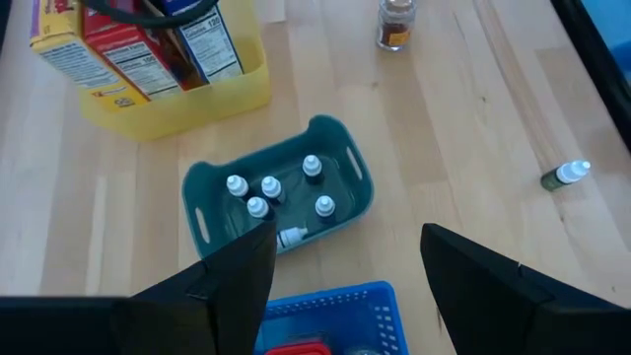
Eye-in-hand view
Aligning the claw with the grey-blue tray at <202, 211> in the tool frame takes 0.116 meters to the left and 0.070 meters down.
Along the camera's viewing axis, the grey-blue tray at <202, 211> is 0.290 meters out.
